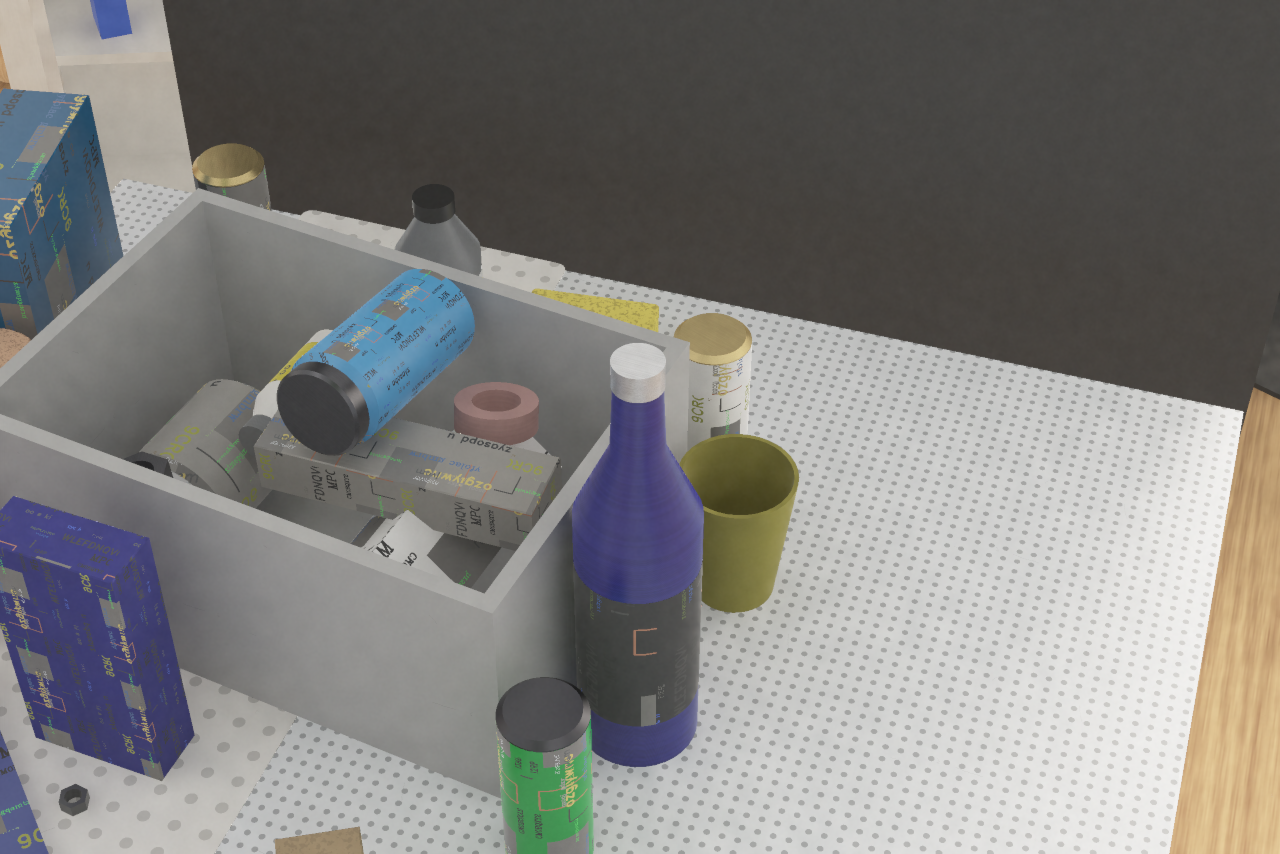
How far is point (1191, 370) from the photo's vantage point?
1.660 metres

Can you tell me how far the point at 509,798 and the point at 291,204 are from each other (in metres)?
0.849

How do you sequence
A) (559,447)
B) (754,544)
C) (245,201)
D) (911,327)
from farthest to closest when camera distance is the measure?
(911,327)
(245,201)
(559,447)
(754,544)

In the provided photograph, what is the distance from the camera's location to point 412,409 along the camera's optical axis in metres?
1.458

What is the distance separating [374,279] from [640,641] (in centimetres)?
35.1

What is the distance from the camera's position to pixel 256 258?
1.432m

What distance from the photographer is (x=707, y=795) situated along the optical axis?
1.255 m

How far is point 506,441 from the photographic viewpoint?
130.4 centimetres

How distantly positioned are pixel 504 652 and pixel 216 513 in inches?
7.47

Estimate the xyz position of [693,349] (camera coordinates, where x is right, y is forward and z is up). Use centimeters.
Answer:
(3.6, 135.9, 5.2)

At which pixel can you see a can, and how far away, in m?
[545,768], 1.126 m

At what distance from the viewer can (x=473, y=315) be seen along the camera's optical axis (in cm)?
136.7

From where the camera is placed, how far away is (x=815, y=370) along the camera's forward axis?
5.077 ft

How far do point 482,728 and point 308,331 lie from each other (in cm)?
37.5

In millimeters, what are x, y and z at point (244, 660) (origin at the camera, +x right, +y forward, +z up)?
(-249, 1286, -147)

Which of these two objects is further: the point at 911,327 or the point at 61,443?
the point at 911,327

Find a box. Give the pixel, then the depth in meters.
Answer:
(91, 638), 1.184 meters

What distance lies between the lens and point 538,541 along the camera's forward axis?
117.7 cm

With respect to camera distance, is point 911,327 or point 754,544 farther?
point 911,327
